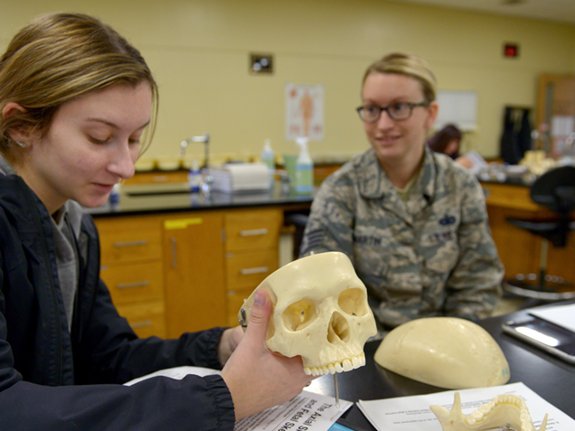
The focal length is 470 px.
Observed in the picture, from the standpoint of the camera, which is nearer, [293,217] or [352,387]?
[352,387]

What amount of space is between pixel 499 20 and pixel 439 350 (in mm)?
8853

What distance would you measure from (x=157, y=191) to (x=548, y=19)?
830 cm

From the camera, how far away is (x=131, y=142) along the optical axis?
95 centimetres

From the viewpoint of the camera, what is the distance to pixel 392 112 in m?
1.67

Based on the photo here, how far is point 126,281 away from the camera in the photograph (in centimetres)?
264

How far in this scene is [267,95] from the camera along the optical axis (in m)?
6.70

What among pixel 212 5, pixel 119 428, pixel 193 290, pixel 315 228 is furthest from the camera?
pixel 212 5

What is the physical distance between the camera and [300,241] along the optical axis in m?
3.07

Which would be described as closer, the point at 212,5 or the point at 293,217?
the point at 293,217

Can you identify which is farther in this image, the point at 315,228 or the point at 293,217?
the point at 293,217

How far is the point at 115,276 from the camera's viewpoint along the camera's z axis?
2.60m

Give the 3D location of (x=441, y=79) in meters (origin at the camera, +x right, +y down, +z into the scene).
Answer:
(2.53, -2.24, 7.93)

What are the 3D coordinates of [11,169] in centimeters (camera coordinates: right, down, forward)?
(-54, -9, 88)

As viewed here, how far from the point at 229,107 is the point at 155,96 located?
5.59 meters

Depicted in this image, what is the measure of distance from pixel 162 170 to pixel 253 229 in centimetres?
348

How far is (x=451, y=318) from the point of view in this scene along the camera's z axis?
1062 millimetres

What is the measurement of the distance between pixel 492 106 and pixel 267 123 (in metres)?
4.29

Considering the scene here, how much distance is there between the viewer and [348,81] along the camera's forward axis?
727cm

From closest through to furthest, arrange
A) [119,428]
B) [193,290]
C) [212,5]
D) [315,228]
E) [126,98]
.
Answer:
[119,428] → [126,98] → [315,228] → [193,290] → [212,5]

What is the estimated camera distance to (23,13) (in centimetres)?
535

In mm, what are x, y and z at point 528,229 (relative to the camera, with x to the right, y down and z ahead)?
(1970, 119, 3989)

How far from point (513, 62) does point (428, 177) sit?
8.13m
